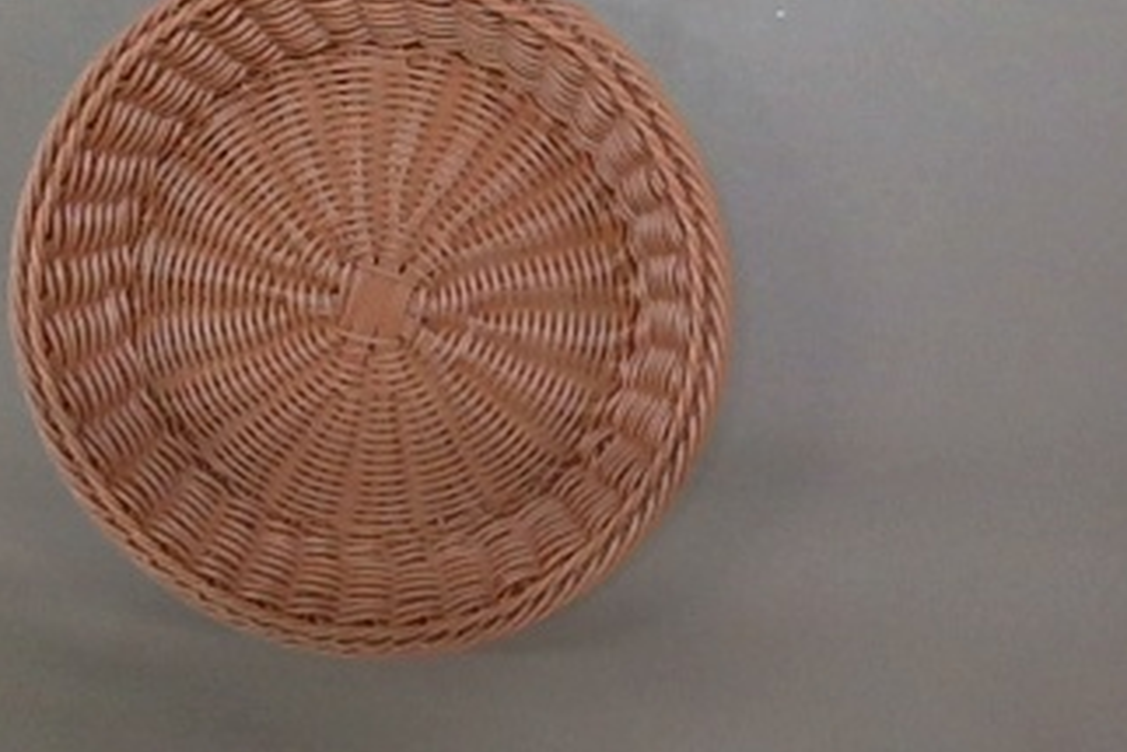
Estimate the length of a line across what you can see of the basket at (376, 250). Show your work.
True size ≈ 28.8 cm
Edge pixels: (12, 295), (726, 295)
Size in the image = 726 - 12 = 714 px
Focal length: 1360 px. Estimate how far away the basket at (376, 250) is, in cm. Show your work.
Distance = focal length · true size / size in the image = 1360 · 28.8 / 714 = 54.9 cm
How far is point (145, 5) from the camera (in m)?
0.57
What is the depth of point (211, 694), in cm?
64.4
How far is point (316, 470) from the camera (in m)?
0.61
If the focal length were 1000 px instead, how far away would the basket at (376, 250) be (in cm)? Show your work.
Distance = focal length · true size / size in the image = 1000 · 28.8 / 714 = 40.3 cm
